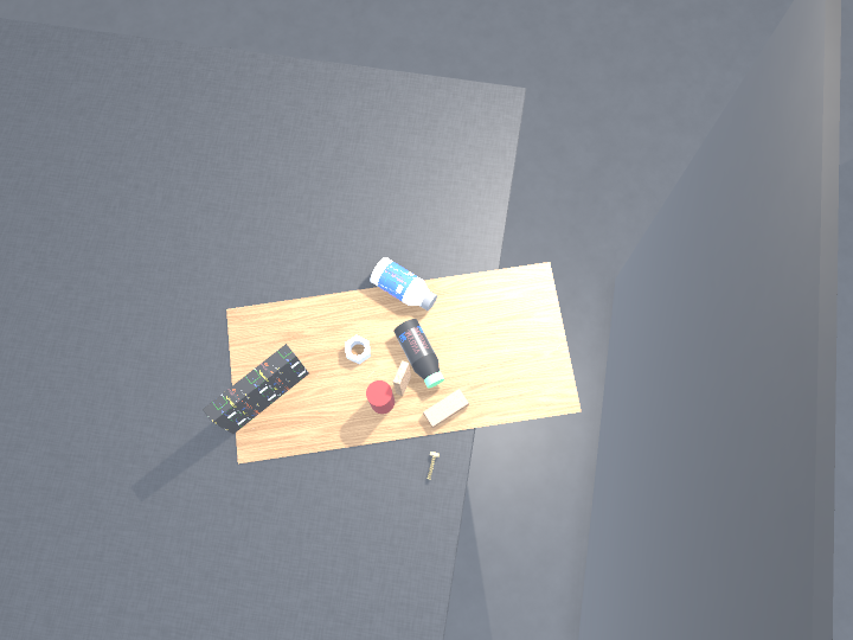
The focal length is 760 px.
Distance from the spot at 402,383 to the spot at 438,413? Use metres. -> 0.09
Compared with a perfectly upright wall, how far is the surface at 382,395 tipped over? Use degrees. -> 89
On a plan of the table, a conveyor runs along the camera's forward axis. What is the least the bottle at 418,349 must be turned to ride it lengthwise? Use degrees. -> 23
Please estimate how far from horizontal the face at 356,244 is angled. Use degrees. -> 0
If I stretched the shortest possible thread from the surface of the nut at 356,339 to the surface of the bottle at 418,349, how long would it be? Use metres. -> 0.04
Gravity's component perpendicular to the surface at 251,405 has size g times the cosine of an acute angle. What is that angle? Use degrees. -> 90
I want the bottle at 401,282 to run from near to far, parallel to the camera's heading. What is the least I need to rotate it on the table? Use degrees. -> 53
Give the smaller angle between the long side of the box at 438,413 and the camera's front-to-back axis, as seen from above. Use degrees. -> 61
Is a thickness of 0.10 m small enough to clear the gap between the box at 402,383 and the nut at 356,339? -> no
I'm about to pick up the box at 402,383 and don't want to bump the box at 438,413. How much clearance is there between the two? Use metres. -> 0.04
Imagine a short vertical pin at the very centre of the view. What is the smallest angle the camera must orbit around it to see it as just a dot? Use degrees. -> 17
